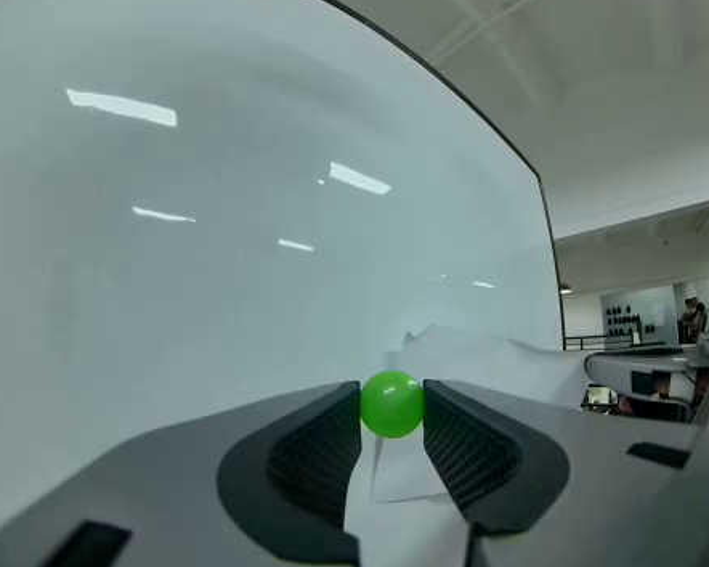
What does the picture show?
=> A robot-style gripper holds a green ball near a shiny white surface in a large indoor space.
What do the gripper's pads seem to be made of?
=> Black rubber or soft plastic
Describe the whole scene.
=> A gripper with dark, textured pads holds a small green ball in front of a large, glossy white surface that reflects several bright lights. A crumpled white sheet lies behind the ball. On the right, a large indoor room with a pale ceiling is visible, with dark objects on a far wall.
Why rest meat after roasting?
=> Resting lets the juices settle so the meat stays moist when it is cut.
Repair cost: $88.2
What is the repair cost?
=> The repair cost is $88.2.
Can you tell how far the spot at [397, 65] is from the camera? Round it.
=> ~25cm
Need the closer of the spot at [581, 334] and the green ball at [392, 403] to the camera.
=> the green ball at [392, 403]
